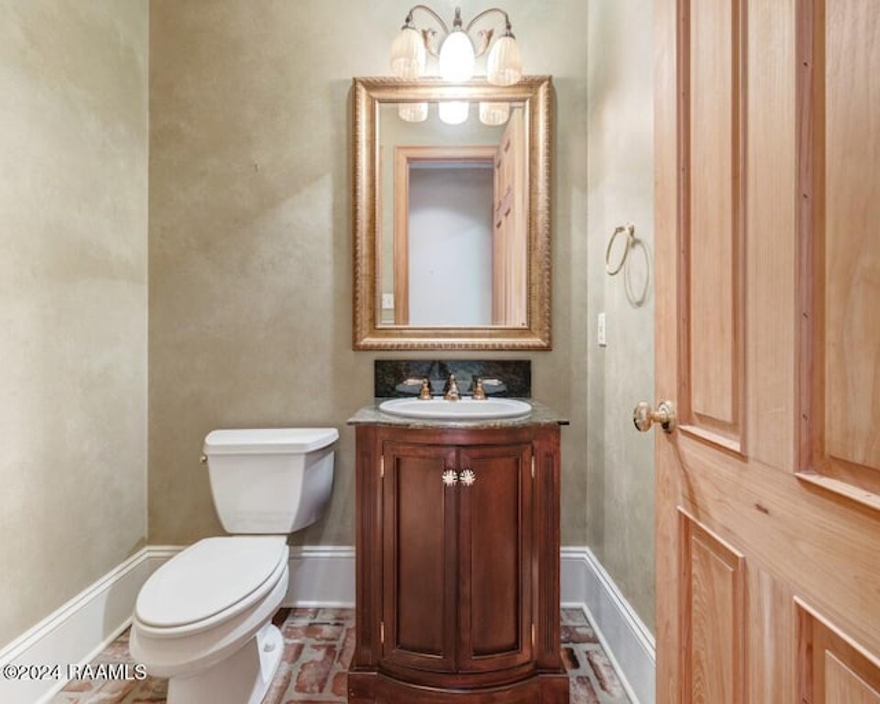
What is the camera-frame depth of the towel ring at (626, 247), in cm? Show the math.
Edges: (633, 224), (608, 275)
Actual span parallel to the image plane ~ 18.8 cm
Span in the image = sqrt((633 - 608)**2 + (275 - 224)**2) = 57 px
Focal length ~ 450 px
Depth = focal length * actual span / span in the image = 450 * 18.8 / 57 = 148.4 cm
